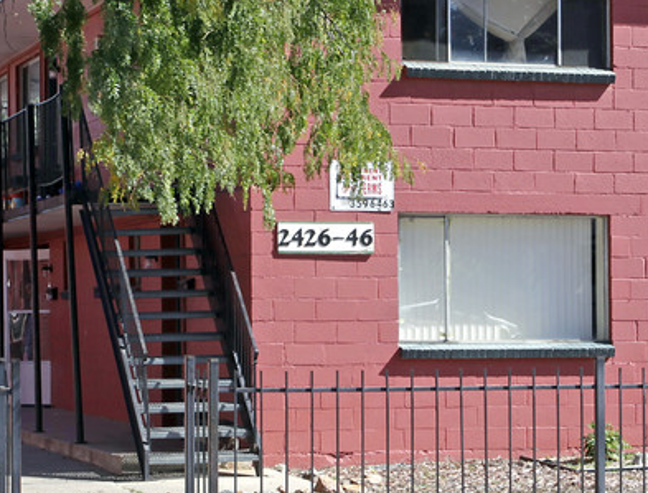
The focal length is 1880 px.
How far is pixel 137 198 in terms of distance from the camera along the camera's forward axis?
50.9 feet

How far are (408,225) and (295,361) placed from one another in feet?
5.92

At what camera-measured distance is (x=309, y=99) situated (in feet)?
44.9

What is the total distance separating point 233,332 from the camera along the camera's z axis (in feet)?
60.3

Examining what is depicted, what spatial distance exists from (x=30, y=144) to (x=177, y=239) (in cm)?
226

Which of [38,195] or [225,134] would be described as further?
[38,195]

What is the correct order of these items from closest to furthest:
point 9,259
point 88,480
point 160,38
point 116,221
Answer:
point 160,38 < point 88,480 < point 116,221 < point 9,259

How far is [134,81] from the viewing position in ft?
40.2

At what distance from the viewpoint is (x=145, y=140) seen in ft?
41.0

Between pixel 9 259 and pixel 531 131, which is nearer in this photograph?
pixel 531 131

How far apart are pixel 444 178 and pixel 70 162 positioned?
400 cm

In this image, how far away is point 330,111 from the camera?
13.7 metres

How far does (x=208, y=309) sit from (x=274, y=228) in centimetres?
218

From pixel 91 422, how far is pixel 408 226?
568 cm

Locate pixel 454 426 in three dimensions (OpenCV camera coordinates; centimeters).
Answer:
(129, 178, 1864)

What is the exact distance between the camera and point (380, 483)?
16.8 m

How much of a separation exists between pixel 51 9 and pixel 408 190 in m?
6.23

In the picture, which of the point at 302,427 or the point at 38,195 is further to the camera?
the point at 38,195

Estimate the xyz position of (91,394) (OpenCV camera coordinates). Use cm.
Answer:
(-289, 184, 2383)

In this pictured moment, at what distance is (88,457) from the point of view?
723 inches

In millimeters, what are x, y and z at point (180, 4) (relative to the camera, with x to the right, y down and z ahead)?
(-941, -1592, 12374)

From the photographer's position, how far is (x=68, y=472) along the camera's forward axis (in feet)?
58.5

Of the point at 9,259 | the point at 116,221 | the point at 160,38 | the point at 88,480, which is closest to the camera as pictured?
the point at 160,38
